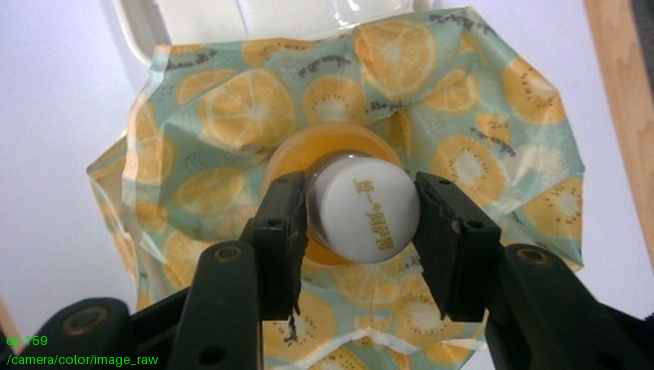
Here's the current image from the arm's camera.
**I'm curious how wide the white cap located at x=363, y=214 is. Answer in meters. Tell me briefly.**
That'd be about 0.03 metres.

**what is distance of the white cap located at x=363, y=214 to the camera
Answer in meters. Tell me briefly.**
0.09 metres.

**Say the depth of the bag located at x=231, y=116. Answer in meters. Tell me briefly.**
Depth: 0.16 metres.

